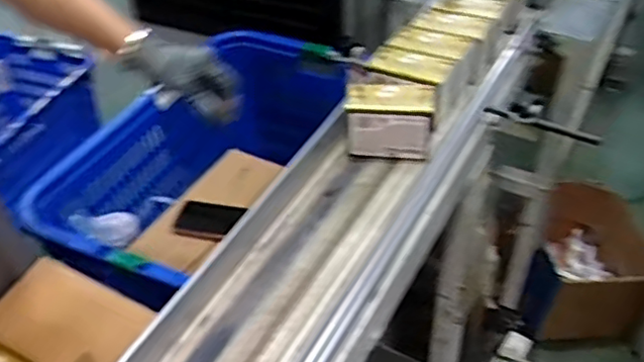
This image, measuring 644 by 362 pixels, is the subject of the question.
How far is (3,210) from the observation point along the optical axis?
2.992 ft

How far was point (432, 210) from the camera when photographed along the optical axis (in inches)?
34.88

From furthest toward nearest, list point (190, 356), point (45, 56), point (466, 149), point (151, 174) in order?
point (45, 56), point (151, 174), point (466, 149), point (190, 356)

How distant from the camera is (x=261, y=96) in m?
1.611

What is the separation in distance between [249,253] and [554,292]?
3.541ft

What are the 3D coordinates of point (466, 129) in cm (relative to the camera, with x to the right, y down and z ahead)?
(21.9, -7.7, 98.0)

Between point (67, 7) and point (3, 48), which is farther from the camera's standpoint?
point (3, 48)

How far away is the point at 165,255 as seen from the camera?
1109 millimetres

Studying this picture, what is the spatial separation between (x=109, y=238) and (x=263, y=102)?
0.638 metres

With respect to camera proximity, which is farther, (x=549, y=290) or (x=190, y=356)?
(x=549, y=290)

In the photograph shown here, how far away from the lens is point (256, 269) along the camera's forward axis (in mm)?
791

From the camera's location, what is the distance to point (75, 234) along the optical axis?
1.069m

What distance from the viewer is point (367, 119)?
904 mm

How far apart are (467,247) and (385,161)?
0.932 ft

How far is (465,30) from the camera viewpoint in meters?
1.077

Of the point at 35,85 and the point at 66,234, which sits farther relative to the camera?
the point at 35,85

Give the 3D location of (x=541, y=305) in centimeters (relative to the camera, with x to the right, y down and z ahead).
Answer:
(56.0, 31.8, 165.5)

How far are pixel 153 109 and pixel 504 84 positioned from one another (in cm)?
68.3

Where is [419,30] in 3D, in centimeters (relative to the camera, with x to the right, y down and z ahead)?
(16.1, -24.7, 107.0)

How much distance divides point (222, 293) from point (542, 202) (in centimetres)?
97.5

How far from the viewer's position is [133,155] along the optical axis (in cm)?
129.8

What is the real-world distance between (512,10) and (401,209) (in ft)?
1.928

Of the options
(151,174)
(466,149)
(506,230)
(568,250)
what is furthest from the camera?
(568,250)
